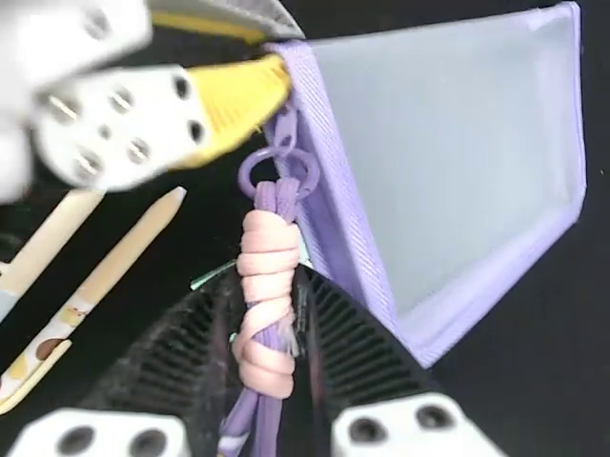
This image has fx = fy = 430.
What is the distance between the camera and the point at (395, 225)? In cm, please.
Maybe 22.6 centimetres.
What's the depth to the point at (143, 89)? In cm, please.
Around 9.2 centimetres.
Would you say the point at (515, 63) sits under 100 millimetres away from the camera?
no
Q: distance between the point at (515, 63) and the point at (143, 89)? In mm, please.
The distance is about 247 millimetres.
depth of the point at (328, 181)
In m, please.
The camera is 0.153 metres from the point at (328, 181).
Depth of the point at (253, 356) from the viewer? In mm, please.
115 millimetres from the camera.
